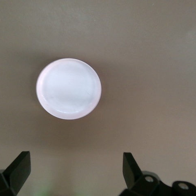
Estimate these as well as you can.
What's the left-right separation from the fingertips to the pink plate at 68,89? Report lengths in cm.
left: 4.4
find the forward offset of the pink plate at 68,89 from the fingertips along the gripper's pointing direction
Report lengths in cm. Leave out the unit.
31.2
